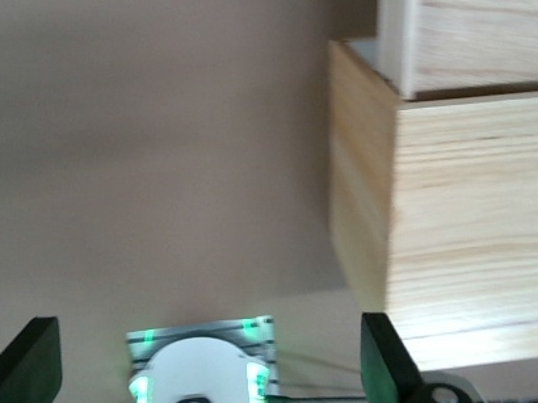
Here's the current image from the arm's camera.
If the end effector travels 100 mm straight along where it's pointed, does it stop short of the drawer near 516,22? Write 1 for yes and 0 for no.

1

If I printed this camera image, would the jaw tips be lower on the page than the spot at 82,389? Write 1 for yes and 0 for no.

0.

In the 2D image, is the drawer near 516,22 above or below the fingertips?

The drawer near 516,22 appears above the fingertips in the 2D image.

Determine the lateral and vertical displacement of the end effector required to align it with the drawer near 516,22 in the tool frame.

Move the gripper 21.3 cm to the right and 12.4 cm up.

